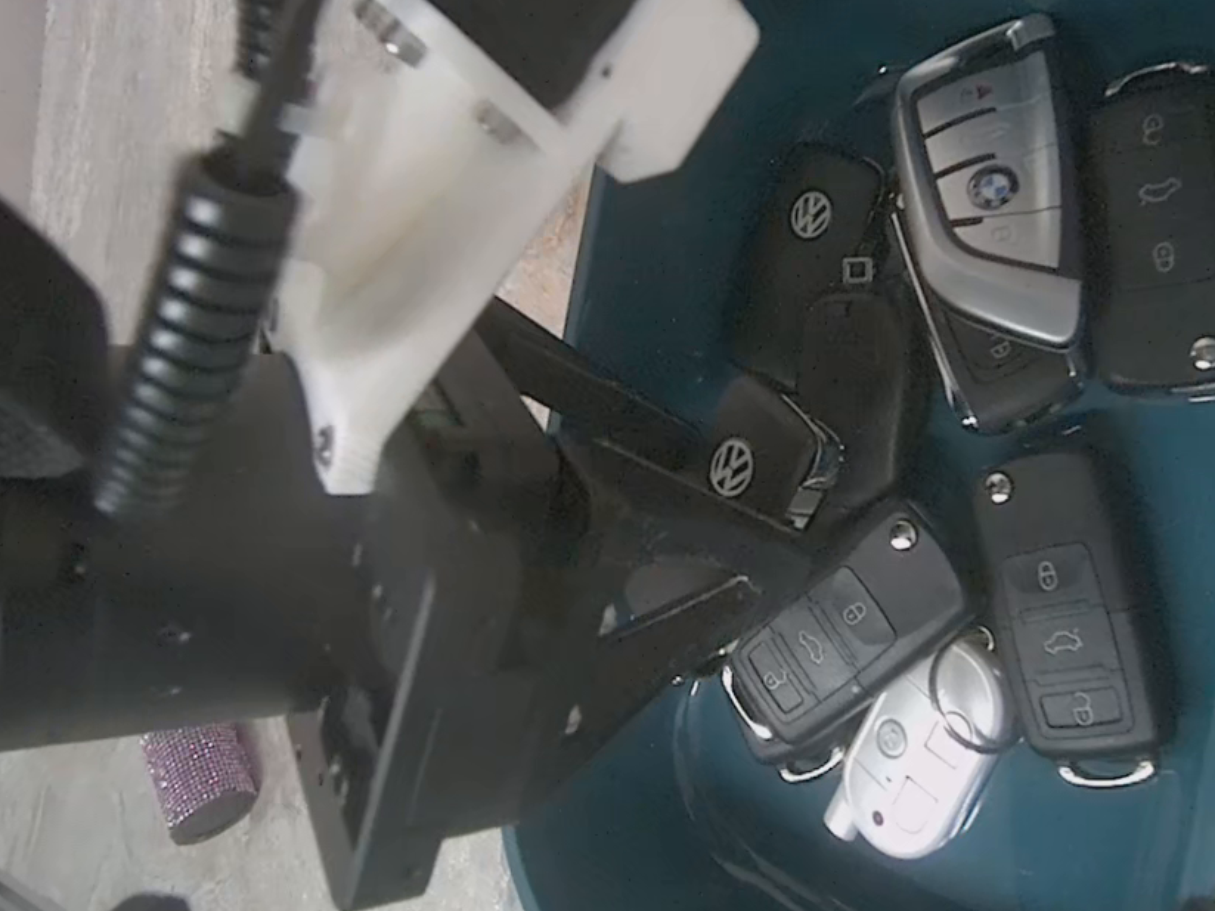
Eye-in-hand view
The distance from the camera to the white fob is 9.7 inches.
